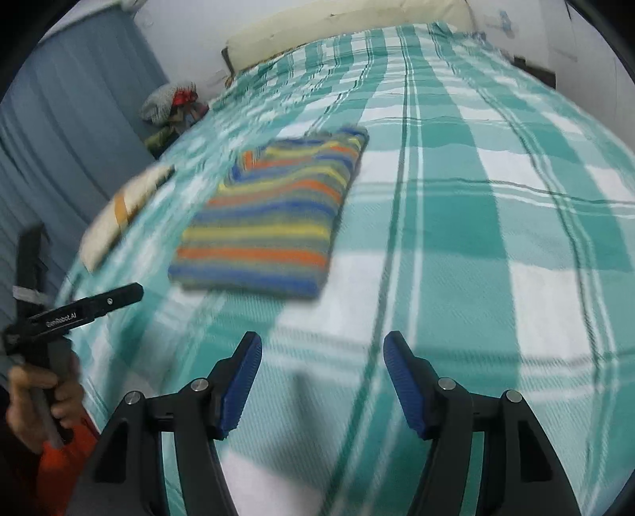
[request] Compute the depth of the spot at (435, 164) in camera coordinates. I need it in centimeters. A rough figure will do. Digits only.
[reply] 21
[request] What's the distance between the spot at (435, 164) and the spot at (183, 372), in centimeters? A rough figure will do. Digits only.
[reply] 30
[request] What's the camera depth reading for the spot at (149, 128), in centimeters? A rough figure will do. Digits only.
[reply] 152
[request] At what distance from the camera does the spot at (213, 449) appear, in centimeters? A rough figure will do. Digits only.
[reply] 5
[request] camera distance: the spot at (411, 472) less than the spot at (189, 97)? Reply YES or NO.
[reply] YES.
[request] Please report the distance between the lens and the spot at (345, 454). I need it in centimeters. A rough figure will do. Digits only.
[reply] 10
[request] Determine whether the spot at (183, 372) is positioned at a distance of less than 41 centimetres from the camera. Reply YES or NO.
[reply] YES.
